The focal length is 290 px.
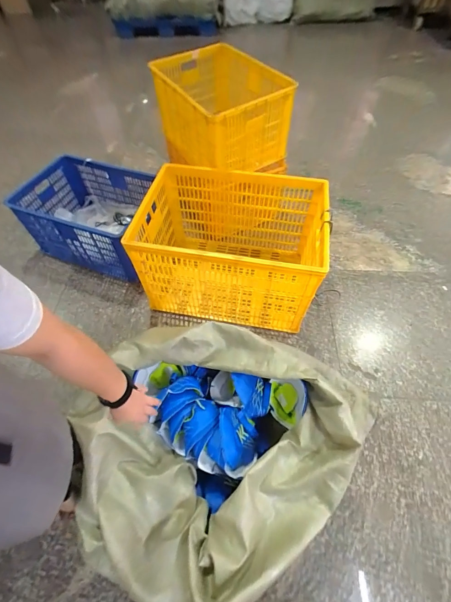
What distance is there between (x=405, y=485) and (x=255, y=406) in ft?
1.81

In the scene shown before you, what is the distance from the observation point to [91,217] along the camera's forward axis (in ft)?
5.19

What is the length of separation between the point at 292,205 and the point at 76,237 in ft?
3.08

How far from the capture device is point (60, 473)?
63.3cm

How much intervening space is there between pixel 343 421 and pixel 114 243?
3.339ft

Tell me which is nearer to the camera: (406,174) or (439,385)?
(439,385)

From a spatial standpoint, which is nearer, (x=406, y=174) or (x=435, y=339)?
(x=435, y=339)

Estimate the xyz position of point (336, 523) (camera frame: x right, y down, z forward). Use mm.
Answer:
(329, 659, 868)

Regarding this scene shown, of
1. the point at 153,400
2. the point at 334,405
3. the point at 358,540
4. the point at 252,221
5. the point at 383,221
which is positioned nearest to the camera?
the point at 153,400

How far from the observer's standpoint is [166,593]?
26.17 inches

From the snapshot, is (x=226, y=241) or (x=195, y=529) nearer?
(x=195, y=529)

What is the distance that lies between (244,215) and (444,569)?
137.1cm

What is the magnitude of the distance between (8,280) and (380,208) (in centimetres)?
180.7

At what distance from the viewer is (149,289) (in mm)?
1167

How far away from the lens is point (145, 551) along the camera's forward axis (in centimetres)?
72.1

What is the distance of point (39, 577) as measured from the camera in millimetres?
799

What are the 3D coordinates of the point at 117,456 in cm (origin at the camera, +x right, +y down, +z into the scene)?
(-30.8, 44.0, 82.4)

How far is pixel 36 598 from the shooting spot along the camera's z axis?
0.78 metres

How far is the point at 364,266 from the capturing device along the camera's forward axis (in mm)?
1443

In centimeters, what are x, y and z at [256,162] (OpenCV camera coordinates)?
(14.5, -65.7, 137.9)

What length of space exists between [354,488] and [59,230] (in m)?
1.48

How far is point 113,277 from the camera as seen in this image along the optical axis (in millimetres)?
1408

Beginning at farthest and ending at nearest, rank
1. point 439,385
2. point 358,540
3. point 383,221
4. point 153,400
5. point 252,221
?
point 383,221, point 252,221, point 439,385, point 358,540, point 153,400
